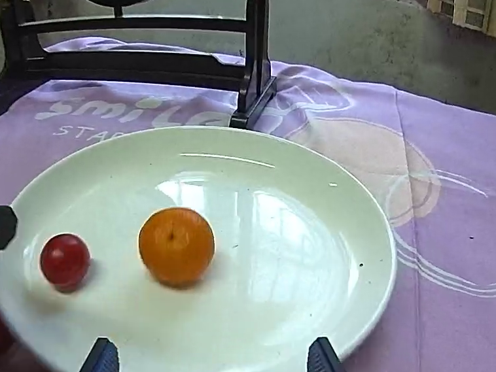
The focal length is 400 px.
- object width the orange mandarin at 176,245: 4.6 cm
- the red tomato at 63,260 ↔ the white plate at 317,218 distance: 17.6 cm
